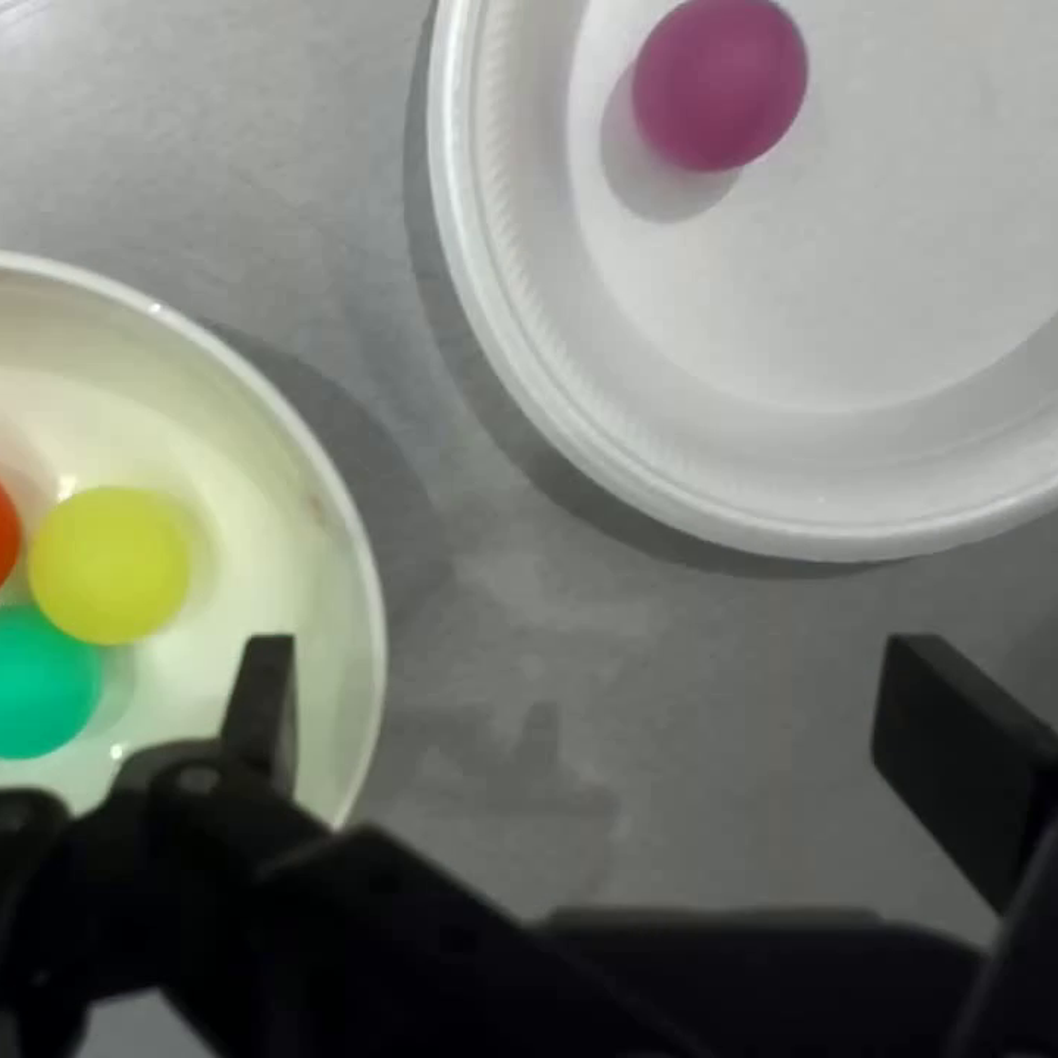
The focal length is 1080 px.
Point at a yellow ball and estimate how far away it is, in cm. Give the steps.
Pixel: (110, 563)
Opposite edges: (28, 565), (188, 565)
Span in pixels = 188 − 28 = 160 px
Physical span ≈ 3.9 cm
Depth = focal length × physical span ÷ span in pixels = 1080 × 3.9 ÷ 160 = 26.3 cm
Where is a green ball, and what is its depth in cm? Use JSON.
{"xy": [19, 681], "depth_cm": 26.8}
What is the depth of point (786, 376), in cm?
29.7
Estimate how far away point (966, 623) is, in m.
0.32
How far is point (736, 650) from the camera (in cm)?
32.3
